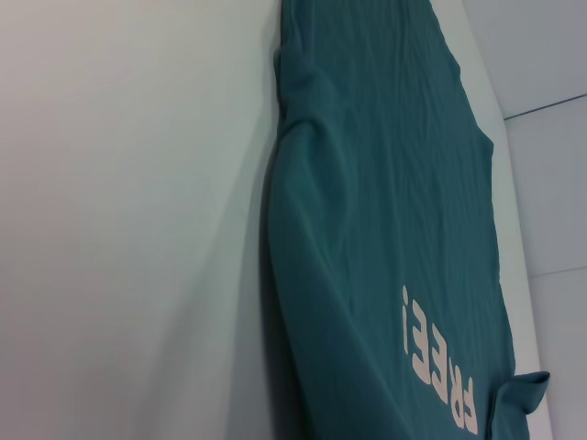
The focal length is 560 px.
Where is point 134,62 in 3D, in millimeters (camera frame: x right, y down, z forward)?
(-51, -54, 189)

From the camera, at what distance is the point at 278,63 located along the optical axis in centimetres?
28.6

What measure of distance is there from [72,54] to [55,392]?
0.095m

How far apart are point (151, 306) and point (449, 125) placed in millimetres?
552

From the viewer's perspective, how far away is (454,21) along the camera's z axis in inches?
34.99

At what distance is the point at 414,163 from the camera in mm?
479

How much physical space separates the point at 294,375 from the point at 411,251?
0.680 ft

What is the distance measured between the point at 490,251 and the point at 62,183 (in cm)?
64.5

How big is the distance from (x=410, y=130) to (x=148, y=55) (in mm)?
335

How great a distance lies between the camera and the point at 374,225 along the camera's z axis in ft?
1.172

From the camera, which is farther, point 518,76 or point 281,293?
point 518,76

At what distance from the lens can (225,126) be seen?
231 mm

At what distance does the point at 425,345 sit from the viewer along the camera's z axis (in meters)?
0.398

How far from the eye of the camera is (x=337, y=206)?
289 millimetres

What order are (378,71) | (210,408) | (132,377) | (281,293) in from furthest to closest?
(378,71) > (281,293) > (210,408) > (132,377)

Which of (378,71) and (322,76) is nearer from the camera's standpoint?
(322,76)

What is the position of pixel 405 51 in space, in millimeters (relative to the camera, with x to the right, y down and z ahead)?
(114, -166, 542)

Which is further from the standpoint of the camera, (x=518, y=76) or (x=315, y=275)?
(x=518, y=76)

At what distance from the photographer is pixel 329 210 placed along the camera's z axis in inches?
11.15

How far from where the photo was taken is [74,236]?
0.151 m

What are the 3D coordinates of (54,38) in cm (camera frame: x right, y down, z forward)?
(-6.6, -5.3, 16.0)

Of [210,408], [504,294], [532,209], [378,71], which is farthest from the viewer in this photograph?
[532,209]

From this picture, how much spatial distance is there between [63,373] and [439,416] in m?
0.314
